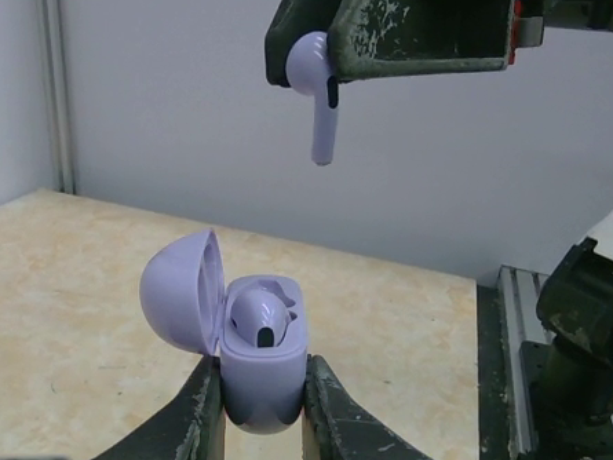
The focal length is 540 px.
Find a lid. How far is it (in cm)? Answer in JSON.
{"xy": [181, 281], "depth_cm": 11.8}
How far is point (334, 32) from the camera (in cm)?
12.5
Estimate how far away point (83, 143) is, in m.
0.904
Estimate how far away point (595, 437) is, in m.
0.451
